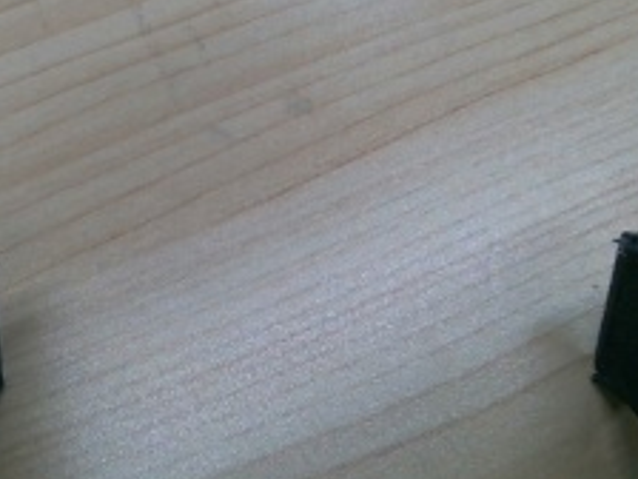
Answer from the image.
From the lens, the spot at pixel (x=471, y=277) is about 10.9 cm away.
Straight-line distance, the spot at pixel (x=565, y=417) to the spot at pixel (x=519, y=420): 0.7 cm.
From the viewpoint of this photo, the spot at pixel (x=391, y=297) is 10.6 cm away.
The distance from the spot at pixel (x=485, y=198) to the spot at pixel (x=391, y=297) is 2.7 cm.
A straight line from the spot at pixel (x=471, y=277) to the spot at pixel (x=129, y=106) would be 7.0 cm long.
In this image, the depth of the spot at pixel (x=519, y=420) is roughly 10.0 cm.
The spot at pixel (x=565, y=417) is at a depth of 10.1 cm.
